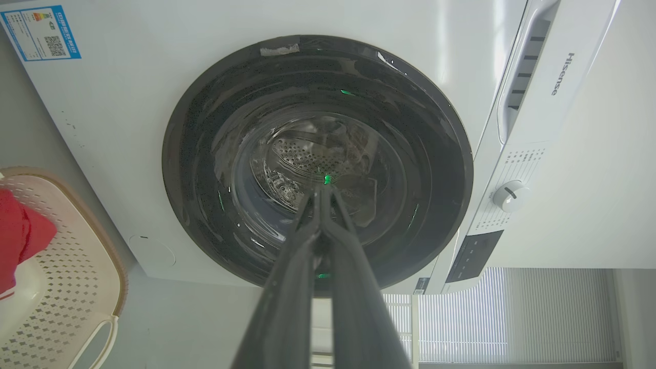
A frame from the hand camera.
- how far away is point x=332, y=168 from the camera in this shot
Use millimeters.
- It's roughly 462 millimeters from the lens.
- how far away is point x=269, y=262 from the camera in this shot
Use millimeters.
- It's roughly 472 millimeters from the lens.
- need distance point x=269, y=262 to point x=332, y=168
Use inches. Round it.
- It comes to 8 inches.
